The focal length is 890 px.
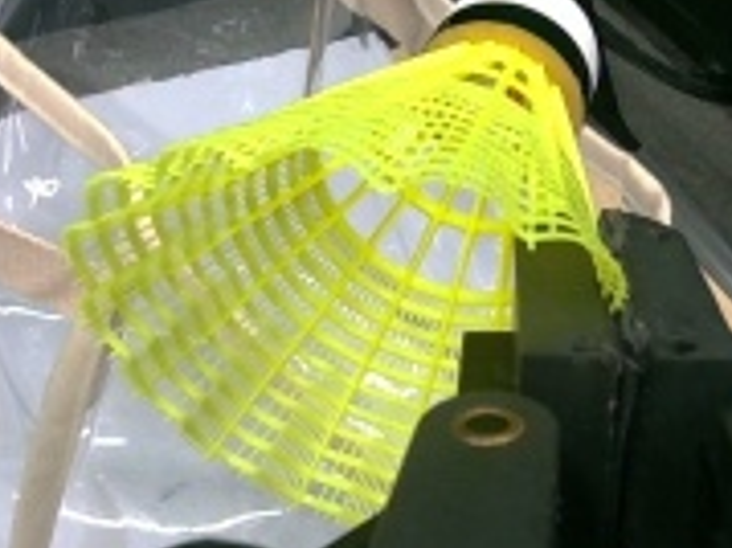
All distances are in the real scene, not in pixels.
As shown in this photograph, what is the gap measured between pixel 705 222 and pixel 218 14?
114.1 centimetres

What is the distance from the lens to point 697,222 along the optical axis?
4.567 ft

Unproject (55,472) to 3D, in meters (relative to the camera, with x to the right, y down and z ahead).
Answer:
(-0.076, 0.050, 0.243)

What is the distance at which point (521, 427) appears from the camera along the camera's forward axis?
0.071 metres

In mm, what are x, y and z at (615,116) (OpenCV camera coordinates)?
(440, -277, 1507)

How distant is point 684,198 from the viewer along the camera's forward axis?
4.687 ft

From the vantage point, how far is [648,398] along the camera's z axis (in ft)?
0.248

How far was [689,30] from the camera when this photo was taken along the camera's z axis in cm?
161.7

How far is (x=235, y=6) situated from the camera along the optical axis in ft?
1.393

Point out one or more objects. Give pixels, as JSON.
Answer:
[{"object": "shuttlecock", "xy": [349, 243]}]

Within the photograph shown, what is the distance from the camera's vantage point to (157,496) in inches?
14.91

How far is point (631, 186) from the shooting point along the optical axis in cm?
22.5
